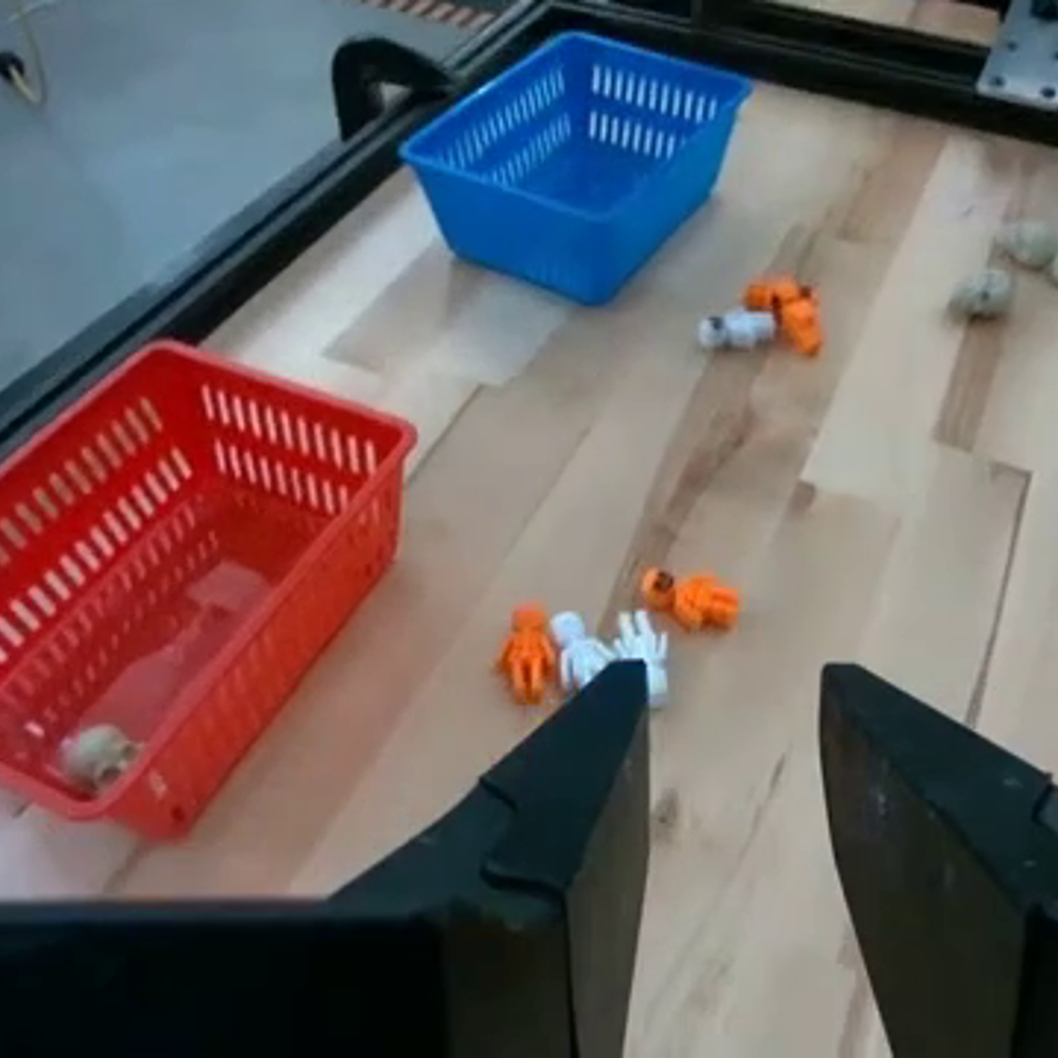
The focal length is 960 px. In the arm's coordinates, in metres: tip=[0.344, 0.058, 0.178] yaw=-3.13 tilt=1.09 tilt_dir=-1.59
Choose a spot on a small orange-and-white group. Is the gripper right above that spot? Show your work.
Small orange-and-white group: pixel (583, 639)
Where the gripper would land: below the picture
Offset right in the picture ≈ -0.025 m
Offset up in the picture ≈ 0.131 m
Picture right, in the arm's axes = (cos(yaw), sin(yaw)) = (cos(-3.13), sin(-3.13)) = (-1.000, -0.012)
Picture up, in the arm's axes = (-sin(yaw), cos(yaw)) = (0.012, -1.000)
Move = offset right × picture right + offset up × picture up = -0.025 × (-1.000, -0.012) + 0.131 × (0.012, -1.000) = (0.027, -0.131) m
Target = tip + move = (0.344, 0.058) + (0.027, -0.131) = (0.371, -0.073) m
Distance to move = √(0.027² + (-0.131)²) = 0.134 m
Lined up (within 0.02 m)? 0.134 ≥ 0.02, so no
